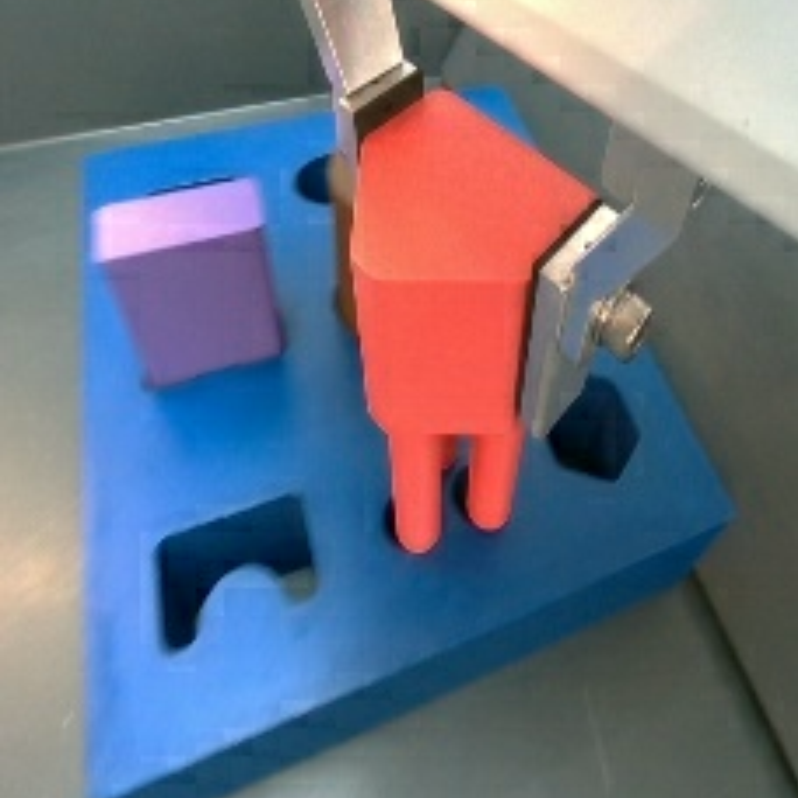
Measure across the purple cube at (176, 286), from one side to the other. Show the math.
True size ≈ 4.9 cm
Opposite edges: (119, 299), (266, 267)
Size in pixels = √((266 − 119)² + (299 − 267)²) = 150 px
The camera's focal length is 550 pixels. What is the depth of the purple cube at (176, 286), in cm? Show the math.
Depth = focal length × true size ÷ size in pixels = 550 × 4.9 ÷ 150 = 18.0 cm
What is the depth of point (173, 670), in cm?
16.8
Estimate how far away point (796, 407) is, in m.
0.229
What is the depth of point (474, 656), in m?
0.197
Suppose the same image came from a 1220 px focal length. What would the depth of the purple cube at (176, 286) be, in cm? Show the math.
Depth = focal length × true size ÷ size in pixels = 1220 × 4.9 ÷ 150 = 39.9 cm
